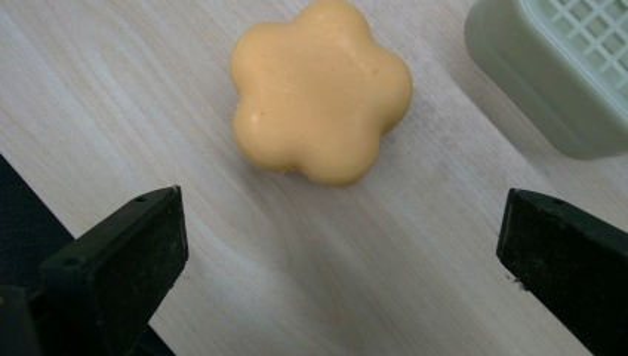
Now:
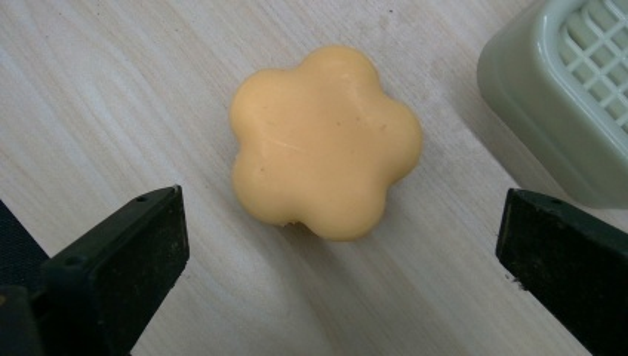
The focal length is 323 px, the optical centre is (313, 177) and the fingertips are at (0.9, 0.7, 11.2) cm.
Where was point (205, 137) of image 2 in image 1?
[206, 99]
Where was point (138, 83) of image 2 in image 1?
[142, 50]
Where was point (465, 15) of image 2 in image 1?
out of view
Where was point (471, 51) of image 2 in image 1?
[459, 13]
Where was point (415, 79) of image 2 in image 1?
[406, 40]
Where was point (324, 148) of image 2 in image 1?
[319, 92]
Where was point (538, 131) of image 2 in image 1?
[524, 84]
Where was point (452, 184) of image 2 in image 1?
[443, 139]
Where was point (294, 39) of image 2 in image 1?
[289, 5]
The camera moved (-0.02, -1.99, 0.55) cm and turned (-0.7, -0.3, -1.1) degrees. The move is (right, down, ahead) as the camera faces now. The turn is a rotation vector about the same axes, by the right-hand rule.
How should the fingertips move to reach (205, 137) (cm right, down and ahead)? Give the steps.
Match in image 1: (206, 99)
Lens distortion: small
Corrected for the turn = (206, 99) rotated by (0.7, 0.3, 1.1) degrees = (209, 93)
Shift in y = 93 − 137 = -44 px
Pixels from centre = 93 − 177 = -84 px
Depth = (focal length × move down − pixels from centre × move ahead) ÷ shift = (323 × (-1.99) − (-84) × 0.55) ÷ (-44) = (-642.77 − (-46.2)) ÷ (-44) = -596.57 ÷ (-44) = 13.6 cm
Right of the camera = (x − centre x) × depth ÷ focal length = (205 − 313) × 13.6 ÷ 323 = -4.5 cm
Down from the camera = (y − centre y) × depth ÷ focal length = (137 − 177) × 13.6 ÷ 323 = -1.7 cm
Offset = (right, down, depth) − fingertips = (-4.5, -1.7, 13.6) − (0.9, 0.7, 11.2) = (-5.4, -2.4, 2.4) cm
Would the fingertips close on that exact spot? no
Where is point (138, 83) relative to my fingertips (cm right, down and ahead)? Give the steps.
Match in image 1: (142, 50)
Lens distortion: small
Corrected for the turn = (142, 50) rotated by (0.7, 0.3, 1.1) degrees = (146, 43)
Shift in y = 43 − 83 = -40 px
Pixels from centre = 43 − 177 = -134 px
Depth = (focal length × move down − pixels from centre × move ahead) ÷ shift = (323 × (-1.99) − (-134) × 0.55) ÷ (-40) = (-642.77 − (-73.7)) ÷ (-40) = -569.07 ÷ (-40) = 14.2 cm
Right of the camera = (x − centre x) × depth ÷ focal length = (138 − 313) × 14.2 ÷ 323 = -7.7 cm
Down from the camera = (y − centre y) × depth ÷ focal length = (83 − 177) × 14.2 ÷ 323 = -4.1 cm
Offset = (right, down, depth) − fingertips = (-7.7, -4.1, 14.2) − (0.9, 0.7, 11.2) = (-8.6, -4.8, 3.0) cm
Would the fingertips close on that exact spot? no
